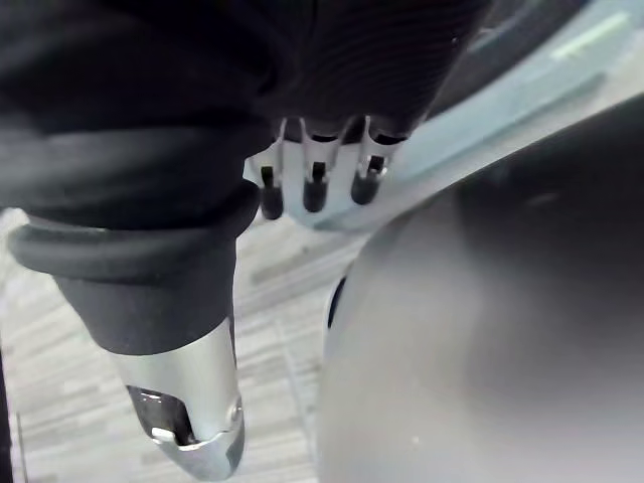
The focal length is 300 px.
Give the depth of the spot at pixel (494, 277) relative to the camera. Report lengths in centimetres.
Its depth is about 11 centimetres.
Compute the norm of the vector from the spot at pixel (494, 277) to the spot at pixel (204, 421). Report lengths in centimetres.
It's about 11 centimetres.
Estimate the distance between the camera and the spot at pixel (405, 84). Report lengths in centimetres.
It's 6 centimetres away.
What distance is the spot at pixel (579, 376) from the camera at in centimetres?
9 centimetres from the camera.
I need to know which of the spot at pixel (44, 403) and the spot at pixel (604, 448) is farther from the camera.
The spot at pixel (44, 403) sits farther back.
